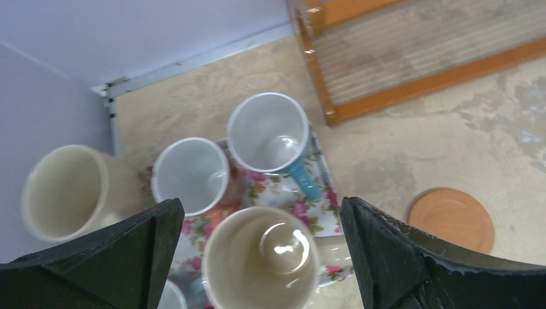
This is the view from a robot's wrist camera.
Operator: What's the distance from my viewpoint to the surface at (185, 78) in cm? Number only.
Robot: 43.1
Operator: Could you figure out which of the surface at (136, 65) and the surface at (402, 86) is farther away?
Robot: surface at (136, 65)
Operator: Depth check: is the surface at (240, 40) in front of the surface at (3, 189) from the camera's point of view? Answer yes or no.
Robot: No
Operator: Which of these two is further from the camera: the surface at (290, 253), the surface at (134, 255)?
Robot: surface at (290, 253)
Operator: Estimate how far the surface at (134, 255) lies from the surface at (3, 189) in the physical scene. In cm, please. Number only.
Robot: 30.8
